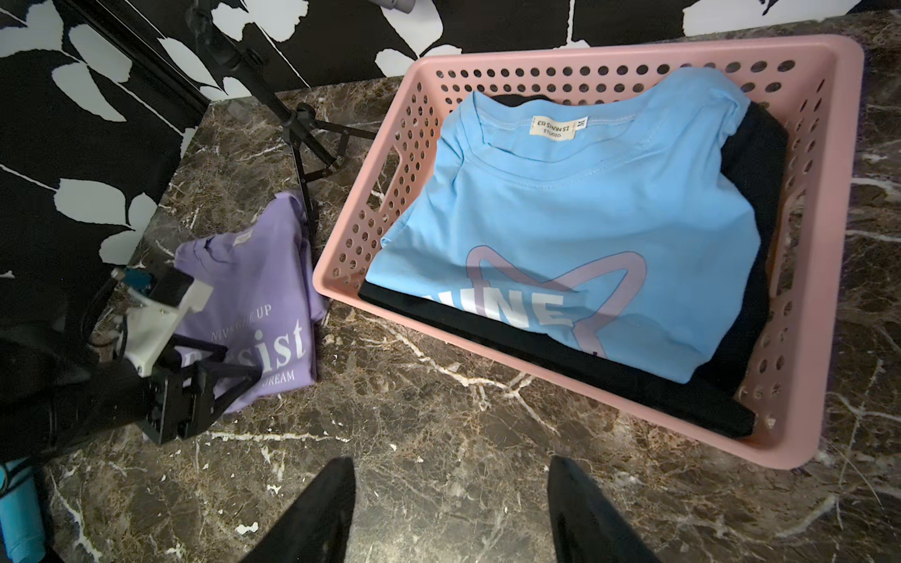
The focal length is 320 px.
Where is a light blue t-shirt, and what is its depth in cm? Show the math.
Pixel: (592, 239)
Opposite edges: (439, 142), (758, 246)
Size in the image = sqrt((758 - 439)^2 + (246 - 142)^2) = 336 px
Real size ≈ 25.5 cm
Distance from the camera = focal length * real size / size in the image = 320 * 25.5 / 336 = 24.3 cm
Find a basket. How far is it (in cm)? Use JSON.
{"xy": [799, 75], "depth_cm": 21.5}
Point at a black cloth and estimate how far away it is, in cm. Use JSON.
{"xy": [699, 401], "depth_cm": 17.3}
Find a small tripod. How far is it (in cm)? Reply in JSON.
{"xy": [239, 65], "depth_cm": 29.9}
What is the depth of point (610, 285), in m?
0.221
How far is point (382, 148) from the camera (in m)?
0.305
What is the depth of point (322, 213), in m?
0.428
